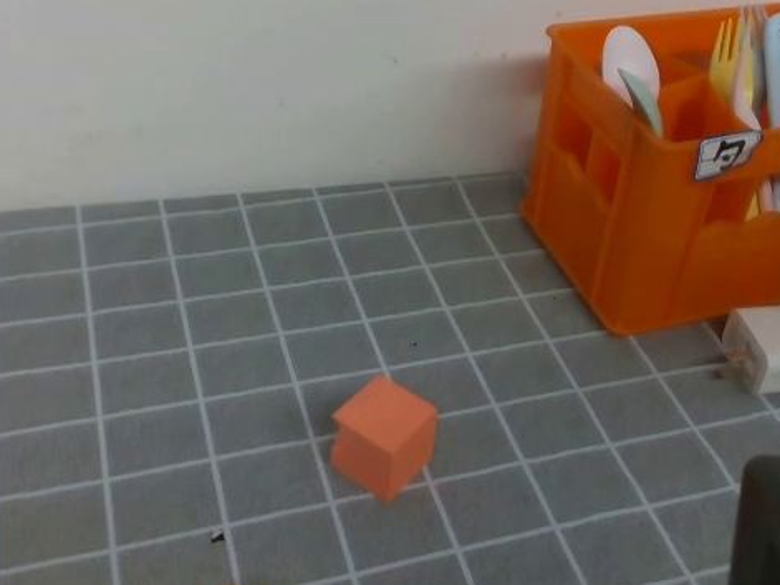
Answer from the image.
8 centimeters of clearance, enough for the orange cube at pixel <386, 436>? yes
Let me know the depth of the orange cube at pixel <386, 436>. 46.7 centimeters
